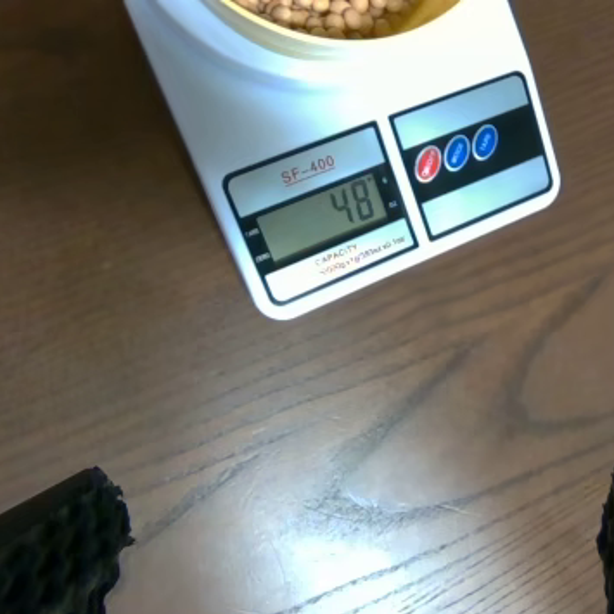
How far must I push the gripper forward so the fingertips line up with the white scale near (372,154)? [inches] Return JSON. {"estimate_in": 6.5}
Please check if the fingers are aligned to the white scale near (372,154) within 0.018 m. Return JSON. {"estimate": false}
